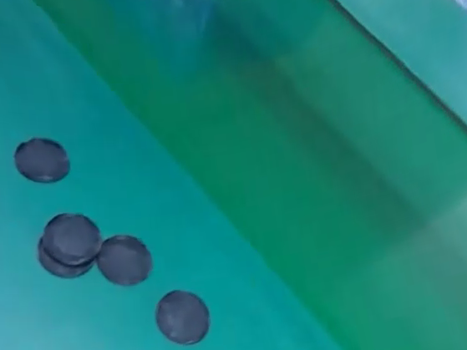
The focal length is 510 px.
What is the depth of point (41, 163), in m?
0.487
